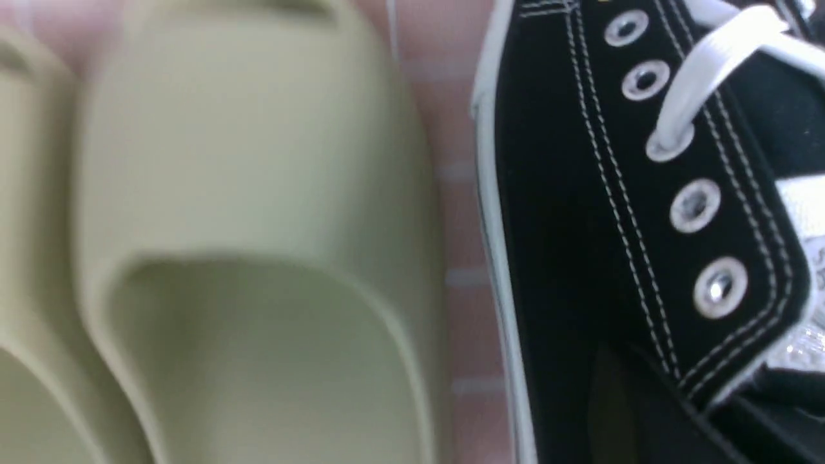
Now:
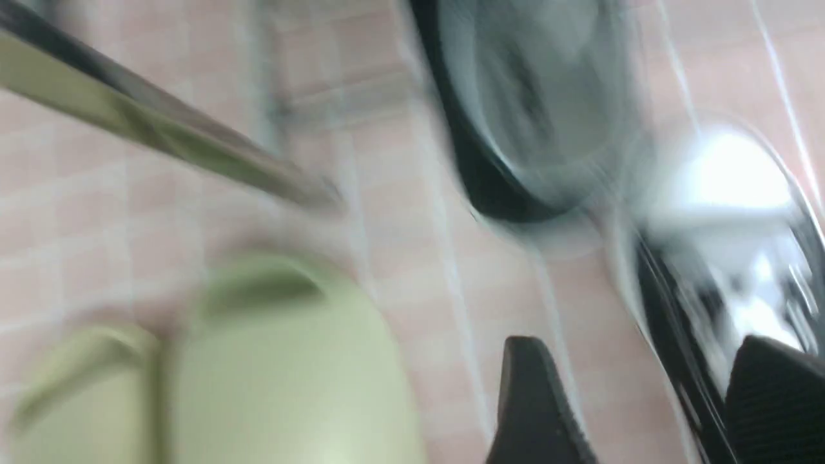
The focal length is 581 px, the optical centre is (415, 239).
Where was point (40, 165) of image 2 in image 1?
out of view
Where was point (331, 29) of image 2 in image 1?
out of view
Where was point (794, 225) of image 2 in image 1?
out of view
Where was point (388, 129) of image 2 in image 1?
out of view
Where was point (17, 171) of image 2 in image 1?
out of view
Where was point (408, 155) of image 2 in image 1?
out of view
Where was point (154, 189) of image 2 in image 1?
out of view
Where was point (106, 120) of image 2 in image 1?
out of view
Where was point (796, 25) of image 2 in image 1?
out of view
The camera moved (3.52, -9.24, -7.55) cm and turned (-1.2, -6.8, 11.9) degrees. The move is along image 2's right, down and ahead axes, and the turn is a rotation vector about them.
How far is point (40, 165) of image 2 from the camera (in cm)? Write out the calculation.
In image 1: out of view, so can't triangulate
Depth ~ 37.2 cm
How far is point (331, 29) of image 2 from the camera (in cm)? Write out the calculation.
In image 1: out of view, so can't triangulate
Depth ~ 35.7 cm
